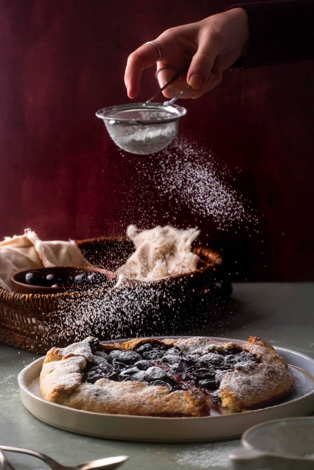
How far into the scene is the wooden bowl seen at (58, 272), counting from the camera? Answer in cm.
96.3 centimeters

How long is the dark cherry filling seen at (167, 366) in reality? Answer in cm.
14.5 centimeters

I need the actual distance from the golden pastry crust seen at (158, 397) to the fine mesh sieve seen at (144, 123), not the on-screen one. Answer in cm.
26.1 centimeters

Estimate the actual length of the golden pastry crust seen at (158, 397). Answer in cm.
20.3 centimeters

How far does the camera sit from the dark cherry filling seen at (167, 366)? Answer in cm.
70.4 centimeters

